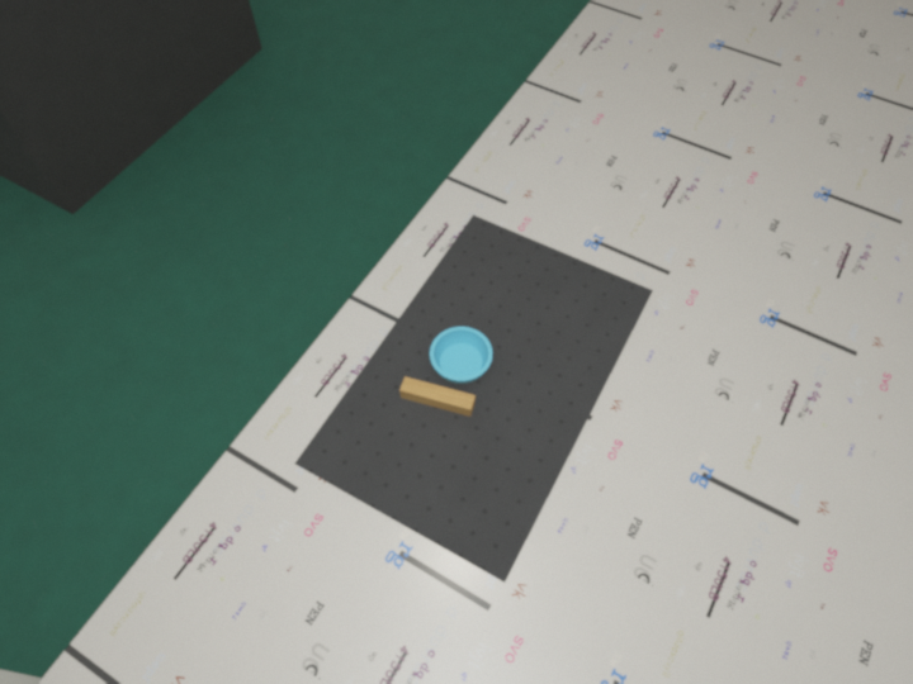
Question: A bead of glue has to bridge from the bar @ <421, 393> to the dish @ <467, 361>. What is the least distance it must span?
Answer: 1.1 cm.

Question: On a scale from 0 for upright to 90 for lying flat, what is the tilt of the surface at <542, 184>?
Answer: 90°.

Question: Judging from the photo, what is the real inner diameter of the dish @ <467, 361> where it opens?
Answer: 6.5 cm.

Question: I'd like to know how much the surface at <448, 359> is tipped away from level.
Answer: 1°.

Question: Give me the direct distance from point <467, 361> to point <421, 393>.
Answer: 7.6 cm.

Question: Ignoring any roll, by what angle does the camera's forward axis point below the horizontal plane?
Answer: 59°.

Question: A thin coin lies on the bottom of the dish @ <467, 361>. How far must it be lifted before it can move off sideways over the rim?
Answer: 2.0 cm.

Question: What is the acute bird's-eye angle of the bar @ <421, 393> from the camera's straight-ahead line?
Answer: 73°.

